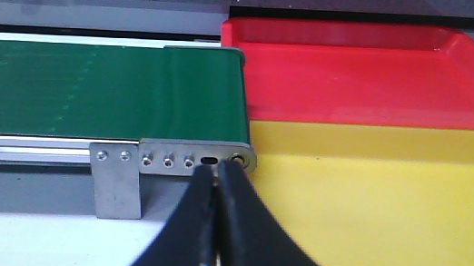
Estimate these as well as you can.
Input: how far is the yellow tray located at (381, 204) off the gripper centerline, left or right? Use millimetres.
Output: right by 126 mm
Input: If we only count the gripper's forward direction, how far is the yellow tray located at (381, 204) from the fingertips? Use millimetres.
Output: 199 mm
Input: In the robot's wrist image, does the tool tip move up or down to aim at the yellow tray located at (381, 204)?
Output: down
